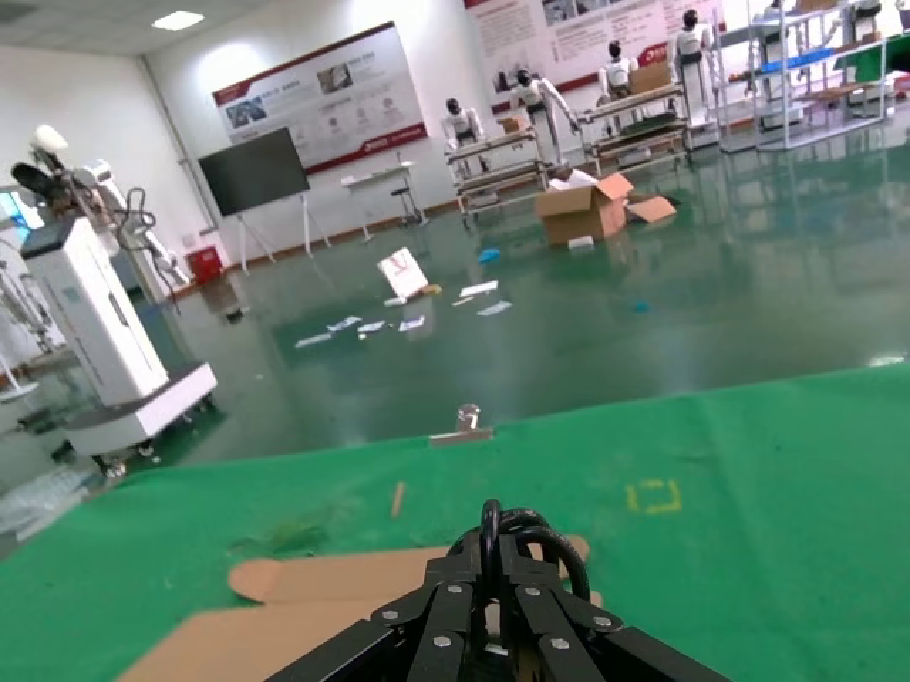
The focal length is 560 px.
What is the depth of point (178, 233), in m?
7.705
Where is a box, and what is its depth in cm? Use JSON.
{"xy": [586, 212], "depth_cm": 404.5}
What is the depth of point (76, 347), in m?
2.783
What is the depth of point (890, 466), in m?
0.402
